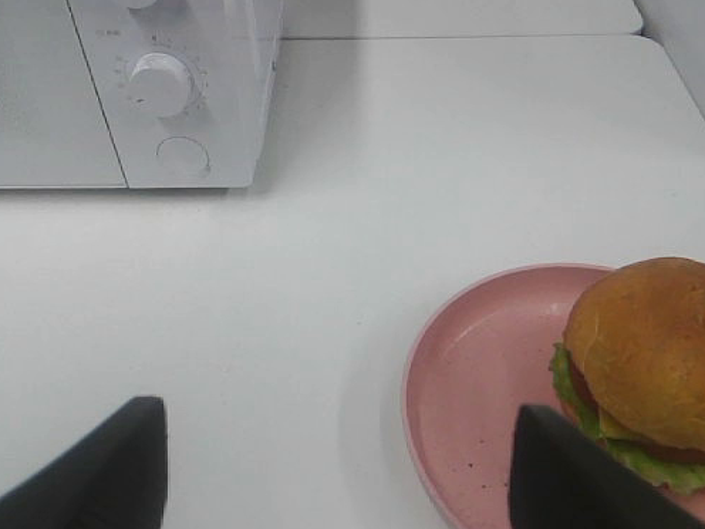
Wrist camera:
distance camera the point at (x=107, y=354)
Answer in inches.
17 in
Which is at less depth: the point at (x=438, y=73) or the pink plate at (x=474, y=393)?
the pink plate at (x=474, y=393)
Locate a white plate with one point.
not visible
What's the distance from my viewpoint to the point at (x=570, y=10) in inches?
29 in
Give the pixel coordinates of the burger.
(x=680, y=354)
